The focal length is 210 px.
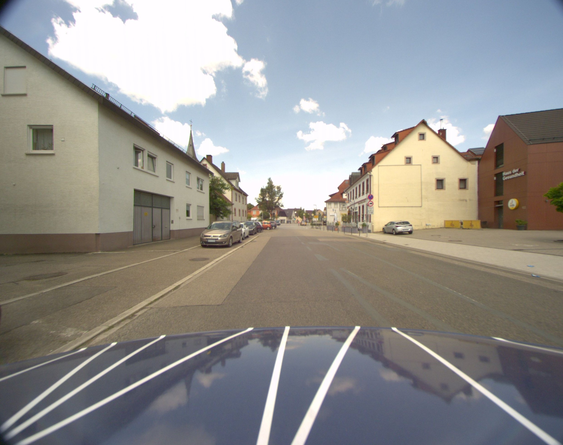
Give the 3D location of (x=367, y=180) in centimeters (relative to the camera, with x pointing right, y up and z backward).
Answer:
(1174, 569, -2779)

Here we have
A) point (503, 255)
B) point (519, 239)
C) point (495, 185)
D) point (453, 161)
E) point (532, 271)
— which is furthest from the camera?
point (453, 161)

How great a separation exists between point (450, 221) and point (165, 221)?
30597mm

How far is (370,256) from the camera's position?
1014cm

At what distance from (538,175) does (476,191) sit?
7.25 metres

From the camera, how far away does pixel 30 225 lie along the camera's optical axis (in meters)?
10.0

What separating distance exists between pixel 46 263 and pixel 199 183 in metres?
14.9

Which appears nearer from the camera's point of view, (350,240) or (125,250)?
(125,250)

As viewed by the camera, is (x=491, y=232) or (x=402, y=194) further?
(x=402, y=194)

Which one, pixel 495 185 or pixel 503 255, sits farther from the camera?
pixel 495 185

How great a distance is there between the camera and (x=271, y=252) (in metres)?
11.0

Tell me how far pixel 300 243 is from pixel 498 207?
22388 millimetres

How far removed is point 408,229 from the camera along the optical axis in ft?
67.3

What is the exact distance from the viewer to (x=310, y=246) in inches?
556

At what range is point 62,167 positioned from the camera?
9946 mm

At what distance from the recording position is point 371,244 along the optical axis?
1694 cm

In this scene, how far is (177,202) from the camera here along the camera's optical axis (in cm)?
1719

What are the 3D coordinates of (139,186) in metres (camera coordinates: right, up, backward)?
(-8.44, 2.12, -12.65)

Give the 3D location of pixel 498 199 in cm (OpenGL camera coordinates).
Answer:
(2281, 237, -2099)

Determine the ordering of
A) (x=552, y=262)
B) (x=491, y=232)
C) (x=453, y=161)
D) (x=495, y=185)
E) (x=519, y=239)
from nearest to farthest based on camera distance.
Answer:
(x=552, y=262), (x=519, y=239), (x=491, y=232), (x=495, y=185), (x=453, y=161)

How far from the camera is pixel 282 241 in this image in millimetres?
16907

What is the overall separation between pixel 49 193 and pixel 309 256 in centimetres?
1246

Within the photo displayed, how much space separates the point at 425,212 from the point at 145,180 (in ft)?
94.3
